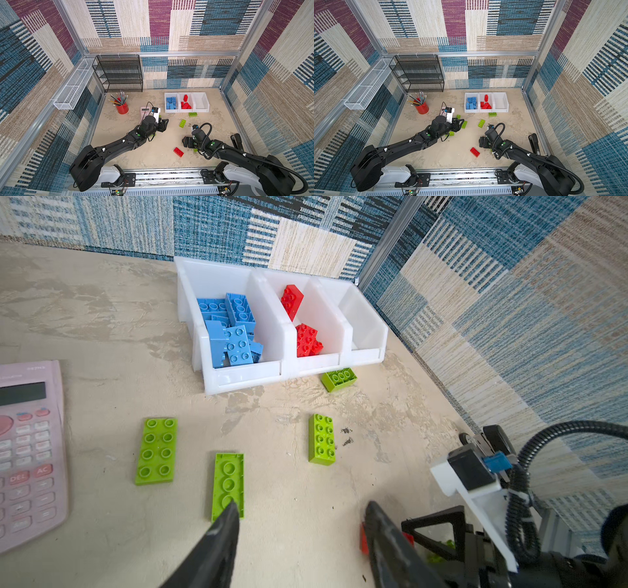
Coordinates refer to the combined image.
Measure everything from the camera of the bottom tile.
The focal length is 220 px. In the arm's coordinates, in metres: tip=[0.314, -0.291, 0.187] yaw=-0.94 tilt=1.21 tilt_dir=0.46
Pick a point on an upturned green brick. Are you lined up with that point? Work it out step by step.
Upturned green brick: pixel (228, 484)
Spot straight below the gripper: (229, 554)
Offset right in the image ≈ -0.015 m
Offset up in the image ≈ 0.056 m
Image right, in the arm's axes = (cos(yaw), sin(yaw)) = (cos(-0.94), sin(-0.94)) = (0.590, -0.808)
Image up, in the arm's axes = (-sin(yaw), cos(yaw)) = (0.808, 0.590)
Move = offset right · image right + offset up · image up = -0.015 · (0.590, -0.808) + 0.056 · (0.808, 0.590) = (0.036, 0.045) m
New position = tip + move = (0.314, -0.291) + (0.036, 0.045) = (0.350, -0.246) m
Length of the move = √(0.036² + 0.045²) = 0.058 m
Lined up (within 0.02 m)? 0.058 ≥ 0.02, so no
